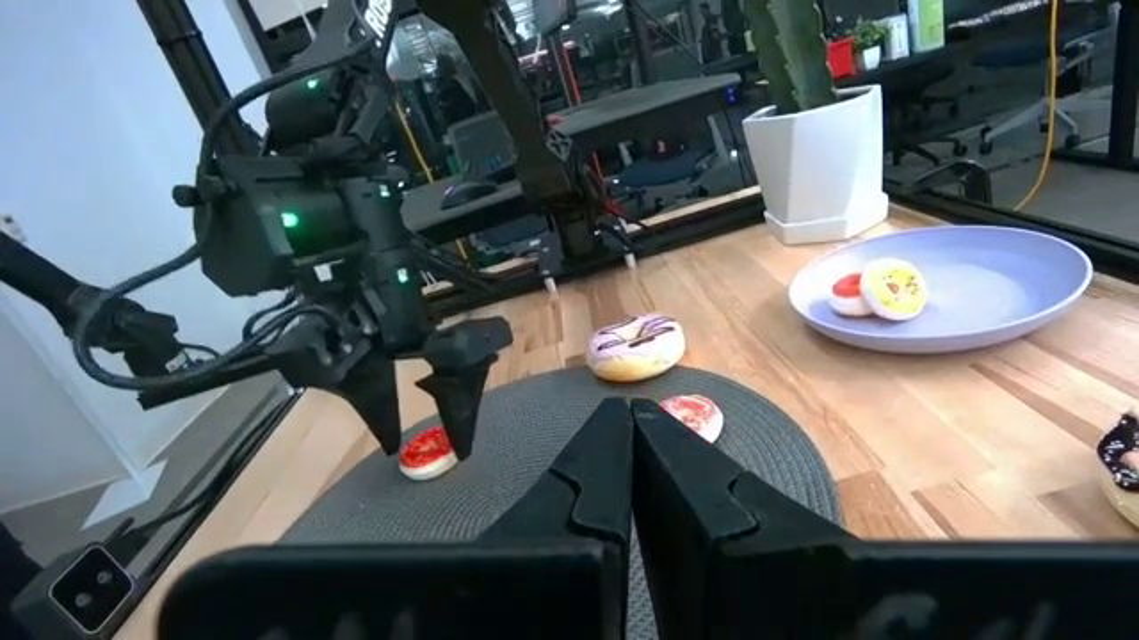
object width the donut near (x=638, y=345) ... 0.081 metres
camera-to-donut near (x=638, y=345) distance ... 0.465 metres
